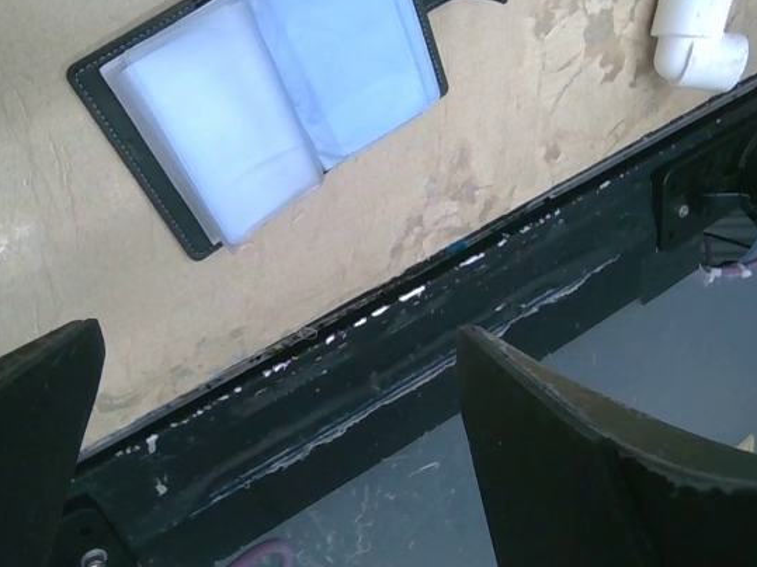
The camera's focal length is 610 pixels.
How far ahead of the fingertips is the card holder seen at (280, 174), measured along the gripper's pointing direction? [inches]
4.9
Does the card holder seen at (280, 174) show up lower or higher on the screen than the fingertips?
higher
